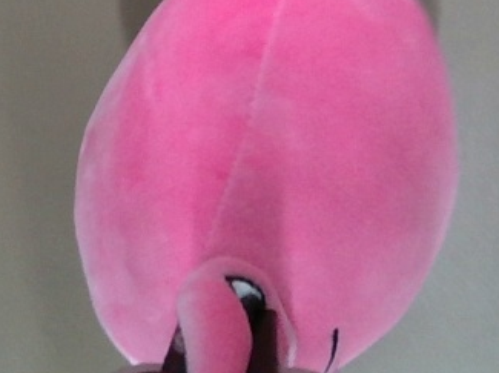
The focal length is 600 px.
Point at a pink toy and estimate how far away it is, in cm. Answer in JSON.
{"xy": [269, 141], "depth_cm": 18.5}
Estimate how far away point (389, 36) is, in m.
0.220
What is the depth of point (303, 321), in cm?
17.6
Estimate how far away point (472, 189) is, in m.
0.291
